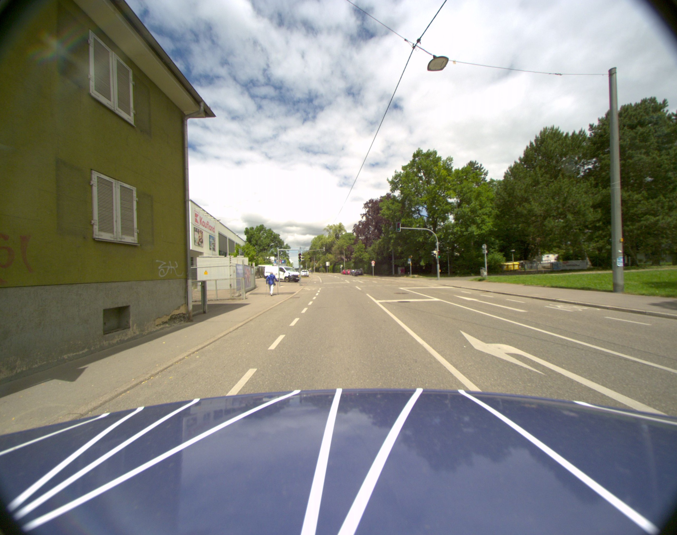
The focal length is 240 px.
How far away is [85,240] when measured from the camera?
444cm

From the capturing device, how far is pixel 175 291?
22.2ft

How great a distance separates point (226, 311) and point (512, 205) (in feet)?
98.6

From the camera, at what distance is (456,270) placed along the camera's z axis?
4030 cm

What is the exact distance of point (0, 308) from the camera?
130 inches

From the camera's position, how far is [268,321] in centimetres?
811

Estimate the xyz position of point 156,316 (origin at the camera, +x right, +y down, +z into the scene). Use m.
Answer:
(-4.69, 1.19, 6.08)

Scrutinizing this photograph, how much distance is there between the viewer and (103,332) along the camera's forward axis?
16.4 feet

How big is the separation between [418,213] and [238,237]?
4876 centimetres

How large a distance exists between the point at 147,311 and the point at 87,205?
2.60 meters

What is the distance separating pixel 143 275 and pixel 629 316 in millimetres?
13949

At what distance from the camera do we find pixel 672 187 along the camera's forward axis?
64.4 ft

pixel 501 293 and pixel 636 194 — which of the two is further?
pixel 636 194

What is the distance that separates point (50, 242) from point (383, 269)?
45.3 metres

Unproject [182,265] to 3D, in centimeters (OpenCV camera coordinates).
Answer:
(-472, -15, 712)

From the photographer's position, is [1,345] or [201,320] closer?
[1,345]

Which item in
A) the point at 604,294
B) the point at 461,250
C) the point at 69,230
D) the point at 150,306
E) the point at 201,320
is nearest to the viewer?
the point at 69,230

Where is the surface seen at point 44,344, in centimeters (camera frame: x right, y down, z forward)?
(-471, 118, 379)

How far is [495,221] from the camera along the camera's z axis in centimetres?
2771

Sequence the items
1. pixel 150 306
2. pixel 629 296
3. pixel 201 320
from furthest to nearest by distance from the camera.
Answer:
pixel 629 296, pixel 201 320, pixel 150 306

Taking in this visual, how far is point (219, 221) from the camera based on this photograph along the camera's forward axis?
1811 inches

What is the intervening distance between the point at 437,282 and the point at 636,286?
1234cm
